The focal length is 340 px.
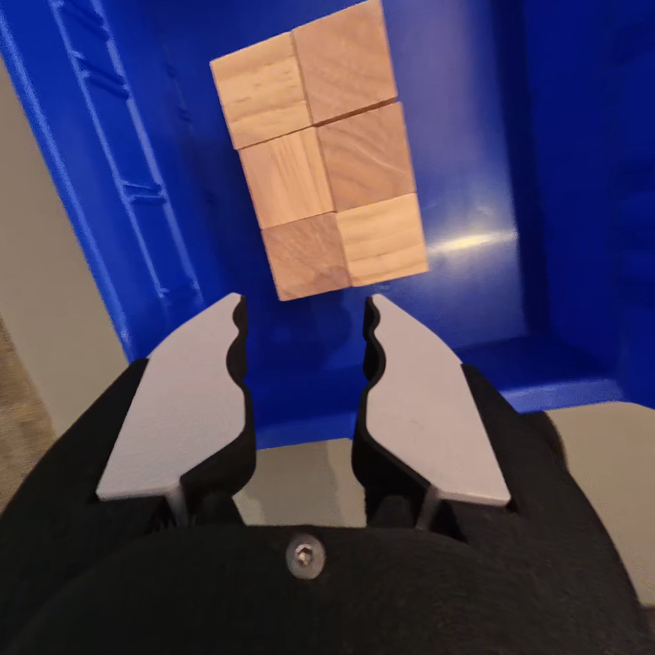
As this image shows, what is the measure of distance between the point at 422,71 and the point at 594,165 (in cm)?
9.5

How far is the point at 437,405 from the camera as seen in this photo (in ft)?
0.270

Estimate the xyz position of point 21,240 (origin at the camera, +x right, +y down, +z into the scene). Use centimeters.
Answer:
(-21.3, -6.1, 22.2)

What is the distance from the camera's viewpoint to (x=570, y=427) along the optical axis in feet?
0.770

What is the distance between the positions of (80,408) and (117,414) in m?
0.243

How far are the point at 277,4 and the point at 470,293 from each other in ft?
0.622

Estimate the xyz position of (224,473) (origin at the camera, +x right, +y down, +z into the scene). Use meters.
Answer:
(-0.021, 0.029, 0.068)

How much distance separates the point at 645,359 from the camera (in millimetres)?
154

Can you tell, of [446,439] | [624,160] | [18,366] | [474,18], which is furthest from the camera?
[18,366]

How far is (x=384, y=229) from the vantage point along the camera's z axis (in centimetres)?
16.5

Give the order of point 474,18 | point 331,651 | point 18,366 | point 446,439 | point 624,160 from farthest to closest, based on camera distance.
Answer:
point 18,366
point 474,18
point 624,160
point 446,439
point 331,651

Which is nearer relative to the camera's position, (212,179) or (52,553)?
(52,553)

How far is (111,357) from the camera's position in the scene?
0.245 m

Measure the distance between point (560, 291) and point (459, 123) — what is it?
0.354 ft

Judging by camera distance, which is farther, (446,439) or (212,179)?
(212,179)

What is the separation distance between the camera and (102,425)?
0.233 feet

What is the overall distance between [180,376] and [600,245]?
185 mm

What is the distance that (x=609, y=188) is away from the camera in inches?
5.80

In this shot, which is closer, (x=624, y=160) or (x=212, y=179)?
(x=624, y=160)

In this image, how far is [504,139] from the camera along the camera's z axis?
18.4 centimetres

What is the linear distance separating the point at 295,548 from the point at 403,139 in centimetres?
15.9

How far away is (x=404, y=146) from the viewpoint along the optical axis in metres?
0.153

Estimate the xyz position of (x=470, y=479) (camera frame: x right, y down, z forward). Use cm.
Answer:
(2.7, 2.9, 6.7)
